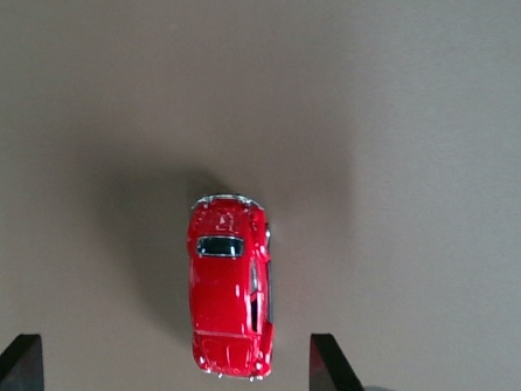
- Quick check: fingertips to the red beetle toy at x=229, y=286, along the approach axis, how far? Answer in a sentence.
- To be level with the red beetle toy at x=229, y=286, the gripper must still advance 6.7 centimetres.
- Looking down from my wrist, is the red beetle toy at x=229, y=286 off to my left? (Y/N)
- N
